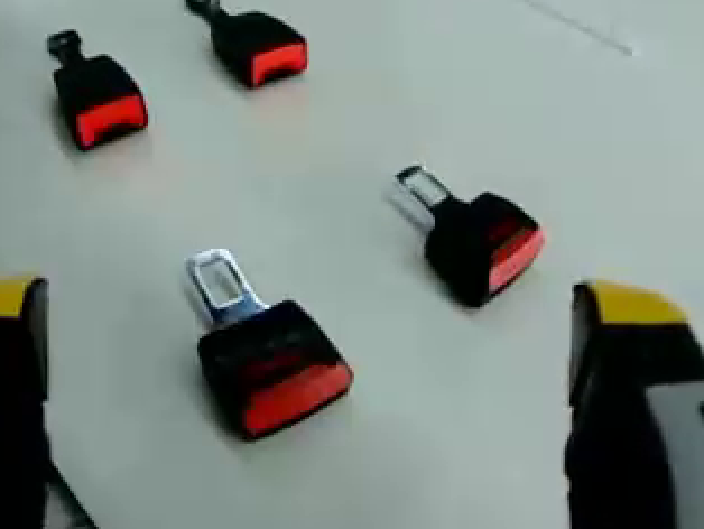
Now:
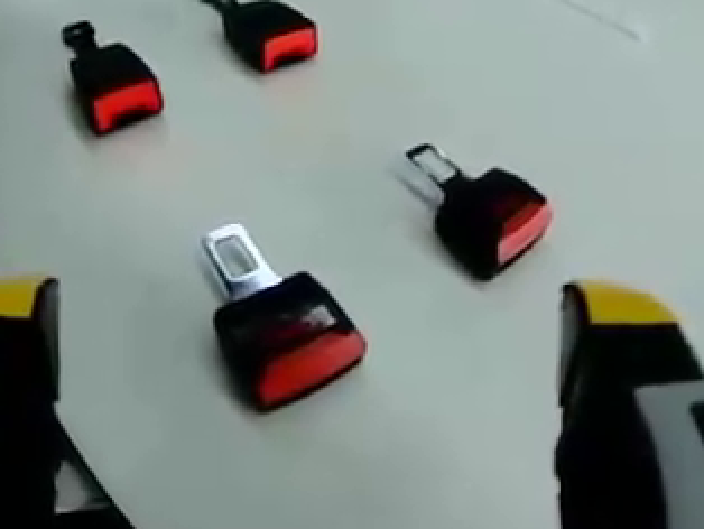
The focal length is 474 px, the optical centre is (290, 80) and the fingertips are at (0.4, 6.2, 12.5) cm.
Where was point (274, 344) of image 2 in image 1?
[259, 373]
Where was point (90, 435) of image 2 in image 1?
[75, 457]
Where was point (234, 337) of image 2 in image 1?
[218, 365]
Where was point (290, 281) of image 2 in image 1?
[276, 309]
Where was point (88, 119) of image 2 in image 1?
[72, 134]
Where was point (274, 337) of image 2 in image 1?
[260, 366]
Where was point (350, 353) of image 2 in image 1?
[337, 384]
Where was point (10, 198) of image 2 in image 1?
out of view
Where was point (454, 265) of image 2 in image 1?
[444, 292]
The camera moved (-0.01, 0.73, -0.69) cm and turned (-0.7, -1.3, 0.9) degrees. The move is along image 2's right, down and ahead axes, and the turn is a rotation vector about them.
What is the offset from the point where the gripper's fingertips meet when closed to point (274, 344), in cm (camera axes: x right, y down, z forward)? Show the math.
Match in image 1: (259, 373)
Lens distortion: too large to triangulate
Estimated depth ≈ 15.9 cm
Right of the camera ≈ -0.6 cm
Down from the camera ≈ 10.0 cm
Offset = (right, down, depth) - fingertips = (-0.6, 10.0, 15.9) - (0.4, 6.2, 12.5) = (-1.0, 3.8, 3.4) cm
Is that point where the fingertips would close? no
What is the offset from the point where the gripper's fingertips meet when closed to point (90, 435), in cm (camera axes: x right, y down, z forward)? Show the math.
Match in image 1: (75, 457)
Lens distortion: too large to triangulate
Estimated depth ≈ 13.9 cm
Right of the camera ≈ -8.1 cm
Down from the camera ≈ 14.5 cm
Offset = (right, down, depth) - fingertips = (-8.1, 14.5, 13.9) - (0.4, 6.2, 12.5) = (-8.5, 8.3, 1.4) cm
Is that point where the fingertips would close? no
